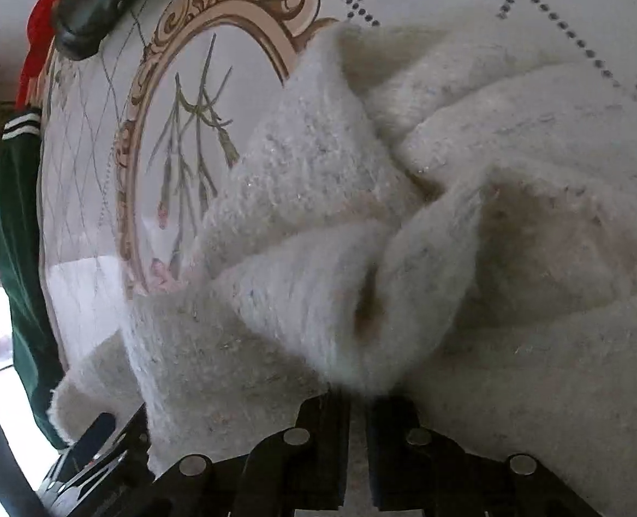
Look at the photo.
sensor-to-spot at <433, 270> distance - 7.7 cm.
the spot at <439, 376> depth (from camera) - 8.9 cm.
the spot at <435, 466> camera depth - 5.7 cm.
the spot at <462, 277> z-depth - 7.6 cm.
